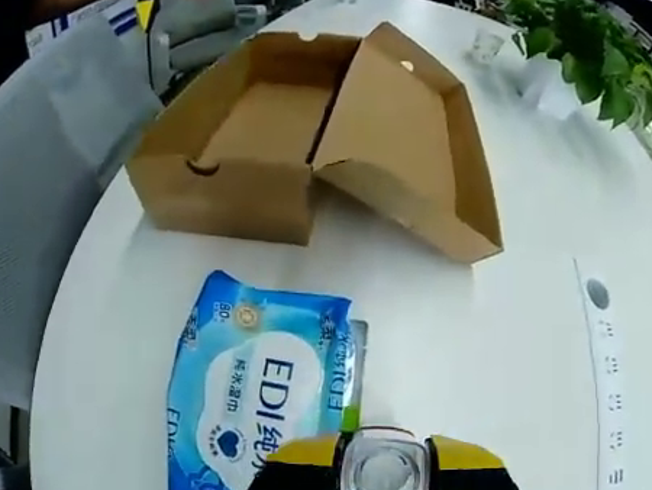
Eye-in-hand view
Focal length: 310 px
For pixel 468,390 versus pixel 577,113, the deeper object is pixel 577,113.
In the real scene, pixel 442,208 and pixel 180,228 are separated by twenty-two centimetres, point to point.
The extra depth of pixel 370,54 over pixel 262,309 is thirteen centimetres.
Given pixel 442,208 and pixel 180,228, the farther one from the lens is pixel 180,228.
